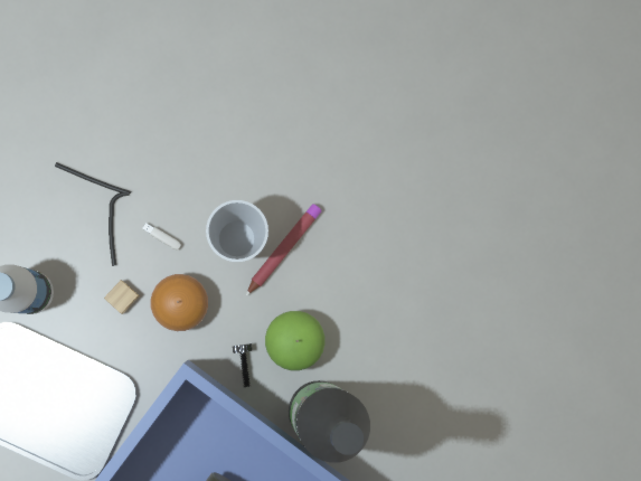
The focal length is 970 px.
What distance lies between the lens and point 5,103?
1.200 meters

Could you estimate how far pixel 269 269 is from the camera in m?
1.197

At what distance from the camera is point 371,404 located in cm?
120.9

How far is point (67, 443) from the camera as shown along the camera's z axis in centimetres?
116.7

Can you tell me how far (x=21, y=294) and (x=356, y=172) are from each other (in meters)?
0.441

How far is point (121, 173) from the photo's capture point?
120.6 cm

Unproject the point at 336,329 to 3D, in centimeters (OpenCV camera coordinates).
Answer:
(2.0, 11.2, 121.3)

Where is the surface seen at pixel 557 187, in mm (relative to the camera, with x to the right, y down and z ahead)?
(304, -68, 1256)

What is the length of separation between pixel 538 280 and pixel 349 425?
17.26 inches

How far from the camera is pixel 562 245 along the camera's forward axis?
125.0 centimetres

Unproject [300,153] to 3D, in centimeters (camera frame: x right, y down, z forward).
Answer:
(-2.6, -11.0, 122.9)

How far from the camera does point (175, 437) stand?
3.870ft

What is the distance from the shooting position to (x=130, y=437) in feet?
3.480

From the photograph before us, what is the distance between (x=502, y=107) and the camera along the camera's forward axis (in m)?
1.259
